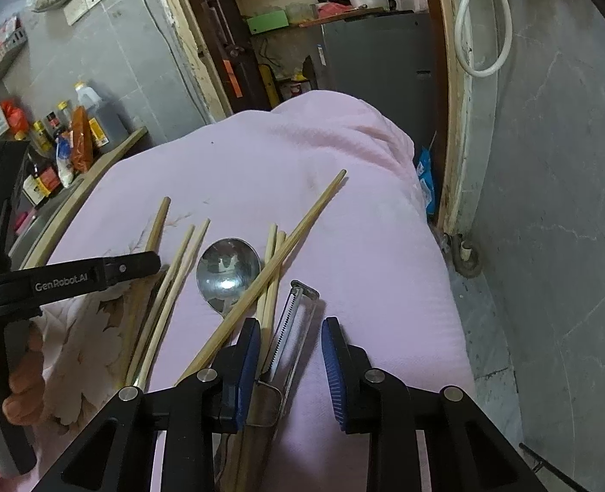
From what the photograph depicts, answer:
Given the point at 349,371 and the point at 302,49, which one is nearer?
the point at 349,371

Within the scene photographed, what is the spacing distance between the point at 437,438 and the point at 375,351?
0.060 metres

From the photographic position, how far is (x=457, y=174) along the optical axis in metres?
0.787

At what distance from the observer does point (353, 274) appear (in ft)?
0.470

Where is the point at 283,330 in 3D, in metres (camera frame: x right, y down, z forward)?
(-0.009, 0.039, 0.118)

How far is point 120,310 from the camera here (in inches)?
6.81

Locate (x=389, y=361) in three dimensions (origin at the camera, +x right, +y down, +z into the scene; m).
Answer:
(0.040, 0.052, 0.108)

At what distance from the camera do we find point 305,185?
20.7 centimetres

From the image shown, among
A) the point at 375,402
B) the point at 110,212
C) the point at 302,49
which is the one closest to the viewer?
the point at 375,402

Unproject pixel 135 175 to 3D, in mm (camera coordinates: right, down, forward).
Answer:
(-247, -108, 328)

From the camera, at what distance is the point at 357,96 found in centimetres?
94.5

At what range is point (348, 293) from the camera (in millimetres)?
136

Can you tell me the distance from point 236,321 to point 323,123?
0.701 feet

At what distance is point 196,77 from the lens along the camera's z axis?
1.860 ft

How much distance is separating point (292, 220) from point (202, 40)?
0.682m

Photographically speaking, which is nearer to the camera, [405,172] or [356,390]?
[356,390]

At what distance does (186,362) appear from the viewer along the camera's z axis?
0.434 ft

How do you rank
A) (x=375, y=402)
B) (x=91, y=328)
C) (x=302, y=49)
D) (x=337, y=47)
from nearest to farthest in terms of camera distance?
1. (x=375, y=402)
2. (x=91, y=328)
3. (x=337, y=47)
4. (x=302, y=49)

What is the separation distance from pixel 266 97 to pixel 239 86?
329mm

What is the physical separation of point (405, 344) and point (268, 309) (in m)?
0.074

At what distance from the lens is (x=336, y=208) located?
181 millimetres

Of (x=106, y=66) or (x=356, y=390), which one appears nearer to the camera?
(x=356, y=390)

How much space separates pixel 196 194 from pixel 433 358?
0.245 m
